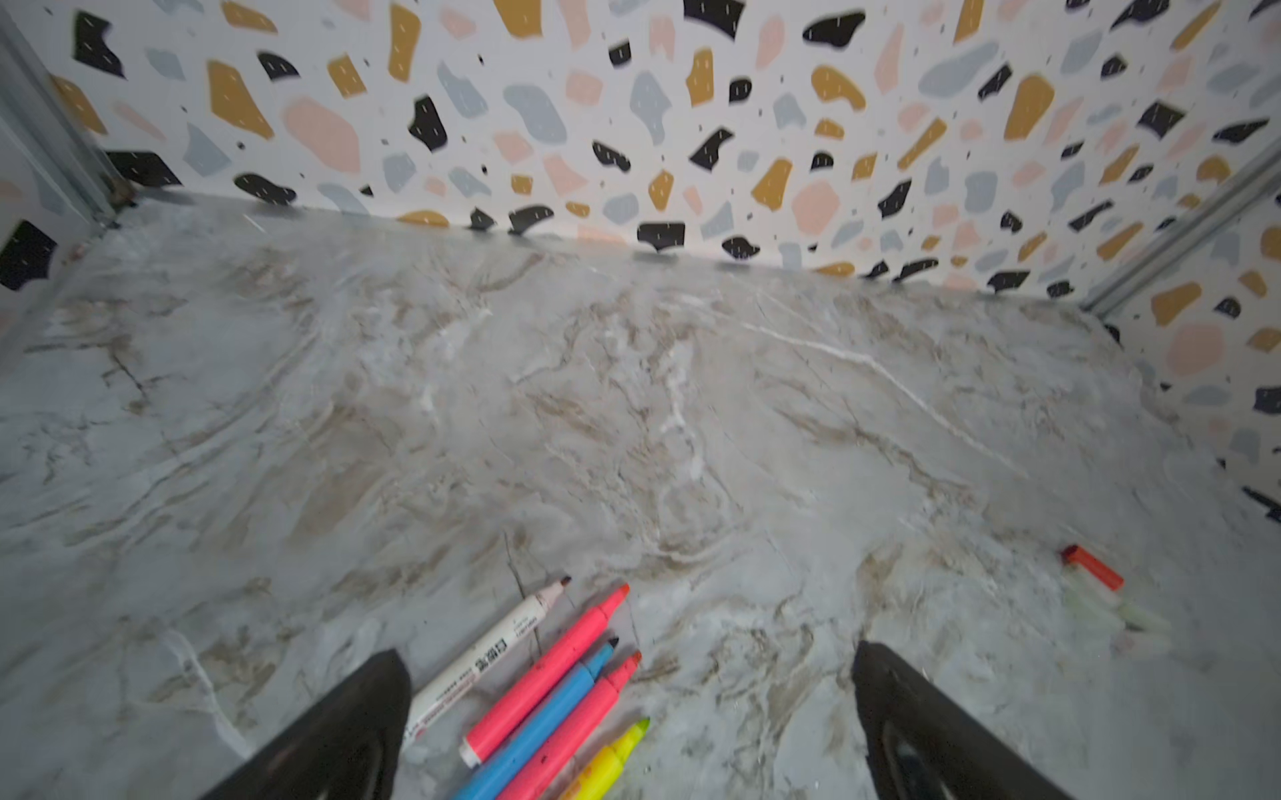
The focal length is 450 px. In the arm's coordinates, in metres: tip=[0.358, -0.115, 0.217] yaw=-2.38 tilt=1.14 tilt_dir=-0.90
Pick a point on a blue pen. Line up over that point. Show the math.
Blue pen: at (548, 715)
Going straight down, the gripper lands at: (556, 753)
Gap right in the image ≈ -0.007 m
Gap up in the image ≈ 0.016 m
Image right, in the arm's axes = (cos(yaw), sin(yaw)) = (cos(-2.38), sin(-2.38)) = (-0.724, -0.690)
Image up, in the arm's axes = (-sin(yaw), cos(yaw)) = (0.690, -0.724)
Move = gap right × image right + gap up × image up = -0.007 × (-0.724, -0.690) + 0.016 × (0.690, -0.724) = (0.016, -0.007) m
Target = tip + move = (0.358, -0.115) + (0.016, -0.007) = (0.374, -0.122) m
Distance to move = √(0.016² + (-0.007)²) = 0.017 m
Lined up before moving (within 0.02 m)? 0.017 < 0.02, so yes
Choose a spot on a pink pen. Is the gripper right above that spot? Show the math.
Pink pen: at (548, 671)
Going straight down, the gripper lands at: (556, 753)
Gap right in the image ≈ -0.009 m
Gap up in the image ≈ 0.036 m
Image right, in the arm's axes = (cos(yaw), sin(yaw)) = (cos(-2.38), sin(-2.38)) = (-0.724, -0.690)
Image up, in the arm's axes = (-sin(yaw), cos(yaw)) = (0.690, -0.724)
Move = gap right × image right + gap up × image up = -0.009 × (-0.724, -0.690) + 0.036 × (0.690, -0.724) = (0.031, -0.020) m
Target = tip + move = (0.358, -0.115) + (0.031, -0.020) = (0.389, -0.135) m
Distance to move = √(0.031² + (-0.020)²) = 0.037 m
Lined up (within 0.02 m)? 0.037 ≥ 0.02, so no
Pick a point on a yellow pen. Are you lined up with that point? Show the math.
Yellow pen: at (608, 758)
Going straight down, the gripper lands at: (556, 753)
Gap right in the image ≈ 0.028 m
Gap up in the image ≈ -0.001 m
Image right, in the arm's axes = (cos(yaw), sin(yaw)) = (cos(-2.38), sin(-2.38)) = (-0.724, -0.690)
Image up, in the arm's axes = (-sin(yaw), cos(yaw)) = (0.690, -0.724)
Move = gap right × image right + gap up × image up = 0.028 × (-0.724, -0.690) + (-0.001) × (0.690, -0.724) = (-0.021, -0.019) m
Target = tip + move = (0.358, -0.115) + (-0.021, -0.019) = (0.337, -0.134) m
Distance to move = √((-0.021)² + (-0.019)²) = 0.028 m
Lined up (within 0.02 m)? 0.028 ≥ 0.02, so no
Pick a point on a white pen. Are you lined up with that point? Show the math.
White pen: at (485, 658)
Going straight down, the gripper lands at: (556, 753)
Gap right in the image ≈ -0.045 m
Gap up in the image ≈ 0.040 m
Image right, in the arm's axes = (cos(yaw), sin(yaw)) = (cos(-2.38), sin(-2.38)) = (-0.724, -0.690)
Image up, in the arm's axes = (-sin(yaw), cos(yaw)) = (0.690, -0.724)
Move = gap right × image right + gap up × image up = -0.045 × (-0.724, -0.690) + 0.040 × (0.690, -0.724) = (0.060, 0.002) m
Target = tip + move = (0.358, -0.115) + (0.060, 0.002) = (0.418, -0.113) m
Distance to move = √(0.060² + 0.002²) = 0.060 m
Lined up (within 0.02 m)? 0.060 ≥ 0.02, so no
